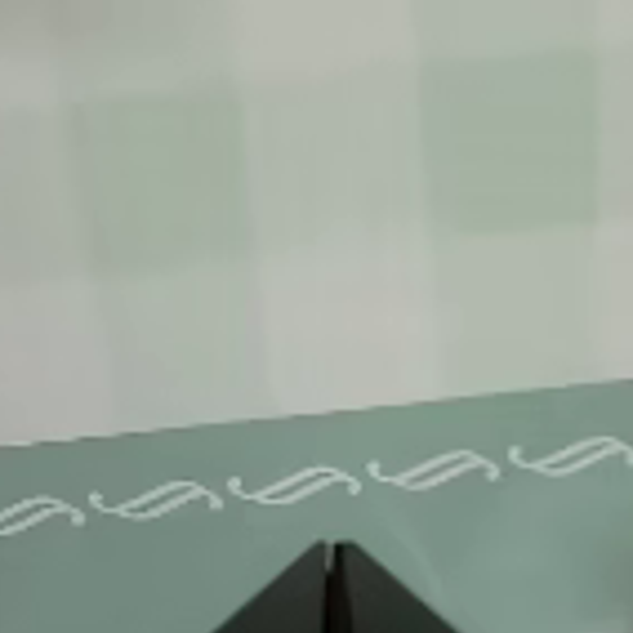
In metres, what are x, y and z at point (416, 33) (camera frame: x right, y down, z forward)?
(0.024, -0.066, 0.244)

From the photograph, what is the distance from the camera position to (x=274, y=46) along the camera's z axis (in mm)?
244

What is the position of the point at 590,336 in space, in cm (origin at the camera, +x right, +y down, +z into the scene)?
(7.1, 0.5, 26.4)

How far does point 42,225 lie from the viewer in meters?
0.252

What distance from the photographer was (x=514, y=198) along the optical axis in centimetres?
25.4

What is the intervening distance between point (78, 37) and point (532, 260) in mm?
122

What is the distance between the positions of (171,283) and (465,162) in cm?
7.9

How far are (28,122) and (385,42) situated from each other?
0.284 feet

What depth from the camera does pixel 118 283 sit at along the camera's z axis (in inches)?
10.07

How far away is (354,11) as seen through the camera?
24.2 centimetres

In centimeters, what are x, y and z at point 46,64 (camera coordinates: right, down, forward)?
(-6.3, -5.9, 24.2)

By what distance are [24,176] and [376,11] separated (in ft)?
0.303

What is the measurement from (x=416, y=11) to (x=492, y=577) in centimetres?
15.2

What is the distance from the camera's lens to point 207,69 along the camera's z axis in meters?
0.244

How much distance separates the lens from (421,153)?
0.824ft

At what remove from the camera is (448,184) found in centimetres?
25.3

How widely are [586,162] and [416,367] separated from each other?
0.216 ft

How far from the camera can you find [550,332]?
264 mm
